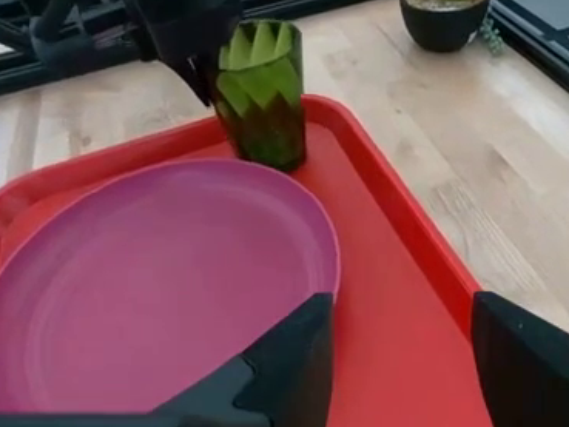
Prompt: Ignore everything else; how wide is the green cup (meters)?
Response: 0.067 m

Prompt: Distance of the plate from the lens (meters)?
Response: 0.392 m

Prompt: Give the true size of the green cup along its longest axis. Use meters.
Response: 0.119 m

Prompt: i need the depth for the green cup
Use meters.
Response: 0.375 m

